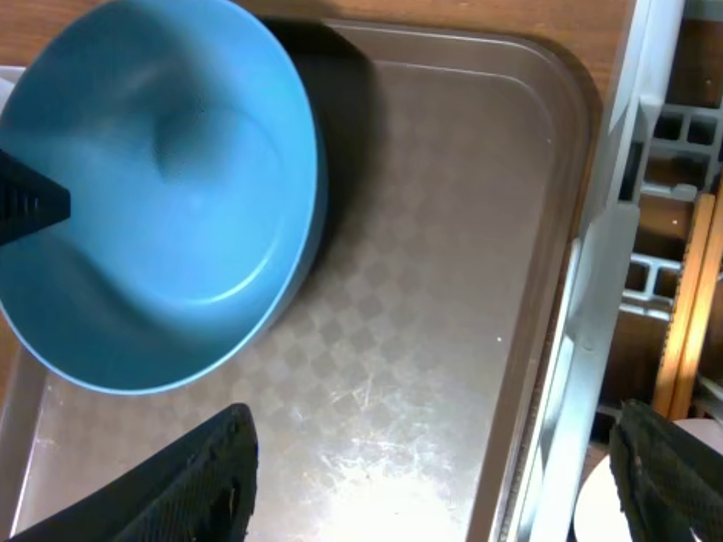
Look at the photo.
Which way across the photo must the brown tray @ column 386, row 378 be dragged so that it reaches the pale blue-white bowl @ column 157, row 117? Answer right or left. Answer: left
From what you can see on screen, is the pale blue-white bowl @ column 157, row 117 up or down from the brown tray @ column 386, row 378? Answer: up
